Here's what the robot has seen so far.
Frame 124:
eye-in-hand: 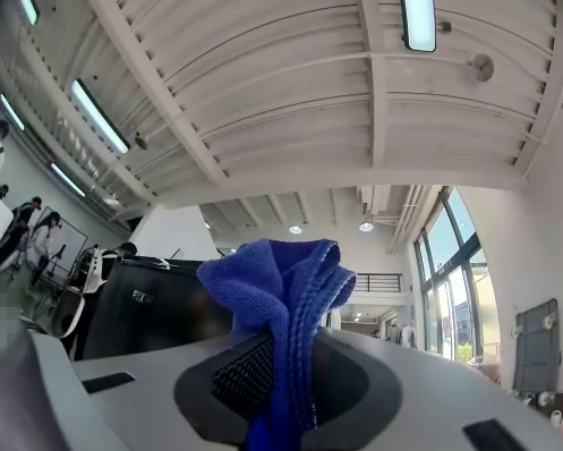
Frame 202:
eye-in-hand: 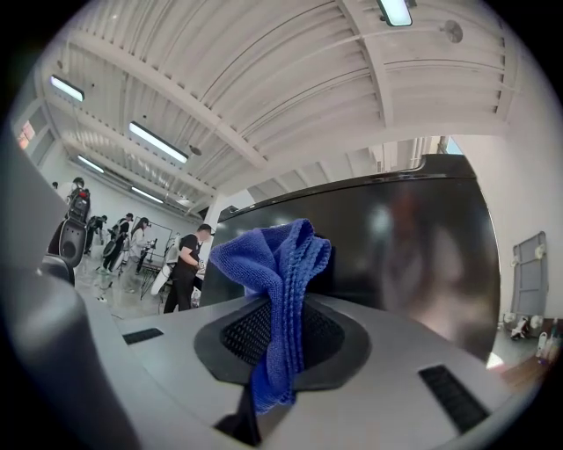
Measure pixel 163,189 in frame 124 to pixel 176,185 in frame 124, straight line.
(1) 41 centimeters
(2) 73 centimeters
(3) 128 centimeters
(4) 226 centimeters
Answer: (1)
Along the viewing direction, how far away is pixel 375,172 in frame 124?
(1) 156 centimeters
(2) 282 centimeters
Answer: (1)
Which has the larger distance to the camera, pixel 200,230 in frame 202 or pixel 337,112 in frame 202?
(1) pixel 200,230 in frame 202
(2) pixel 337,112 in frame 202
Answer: (1)
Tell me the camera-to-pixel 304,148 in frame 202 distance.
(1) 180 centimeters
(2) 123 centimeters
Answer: (1)
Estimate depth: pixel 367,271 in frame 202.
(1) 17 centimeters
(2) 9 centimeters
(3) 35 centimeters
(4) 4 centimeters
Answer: (2)
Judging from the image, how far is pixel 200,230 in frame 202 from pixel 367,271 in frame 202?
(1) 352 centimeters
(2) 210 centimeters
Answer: (2)
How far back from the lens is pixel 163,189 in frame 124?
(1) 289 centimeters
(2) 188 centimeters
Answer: (1)
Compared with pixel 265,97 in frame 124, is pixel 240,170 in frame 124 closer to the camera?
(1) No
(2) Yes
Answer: (1)
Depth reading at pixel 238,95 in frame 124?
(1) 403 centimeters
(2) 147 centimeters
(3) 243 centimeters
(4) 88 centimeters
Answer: (2)
